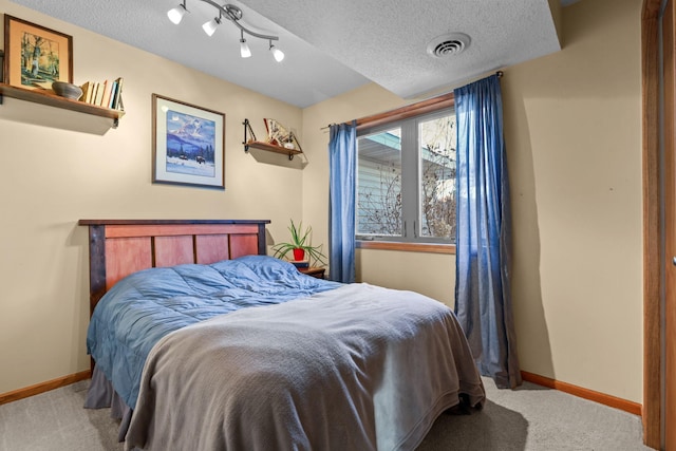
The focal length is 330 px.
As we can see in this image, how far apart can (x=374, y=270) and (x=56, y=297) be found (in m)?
2.56

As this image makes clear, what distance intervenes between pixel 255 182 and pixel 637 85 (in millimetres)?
3138

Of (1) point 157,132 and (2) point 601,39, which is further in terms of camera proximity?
(1) point 157,132

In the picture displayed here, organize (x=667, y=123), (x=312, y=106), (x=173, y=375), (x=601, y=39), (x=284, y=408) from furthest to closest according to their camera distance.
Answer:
1. (x=312, y=106)
2. (x=601, y=39)
3. (x=667, y=123)
4. (x=173, y=375)
5. (x=284, y=408)

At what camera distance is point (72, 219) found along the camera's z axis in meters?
2.36

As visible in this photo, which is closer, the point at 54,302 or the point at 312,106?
the point at 54,302

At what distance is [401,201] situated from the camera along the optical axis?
316cm

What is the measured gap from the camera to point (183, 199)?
2955 millimetres

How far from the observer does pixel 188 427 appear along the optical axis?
3.57 feet

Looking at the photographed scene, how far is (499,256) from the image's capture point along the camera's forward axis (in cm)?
236

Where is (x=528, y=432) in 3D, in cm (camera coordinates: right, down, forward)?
(103, 112, 176)

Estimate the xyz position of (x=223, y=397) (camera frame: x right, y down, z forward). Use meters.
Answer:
(-0.35, 0.53, 1.00)

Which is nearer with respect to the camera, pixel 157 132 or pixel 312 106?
pixel 157 132

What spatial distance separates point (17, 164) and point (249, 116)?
193cm

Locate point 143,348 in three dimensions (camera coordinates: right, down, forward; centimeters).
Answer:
(-87, 55, 146)

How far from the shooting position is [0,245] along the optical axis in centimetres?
208

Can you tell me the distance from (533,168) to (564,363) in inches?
53.7

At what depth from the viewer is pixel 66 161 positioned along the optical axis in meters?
2.33

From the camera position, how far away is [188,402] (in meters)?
1.11

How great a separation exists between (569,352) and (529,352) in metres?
0.25

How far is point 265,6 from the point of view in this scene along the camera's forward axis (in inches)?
68.4

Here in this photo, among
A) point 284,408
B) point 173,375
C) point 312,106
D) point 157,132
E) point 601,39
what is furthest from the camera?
point 312,106

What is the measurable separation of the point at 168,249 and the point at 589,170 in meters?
3.19
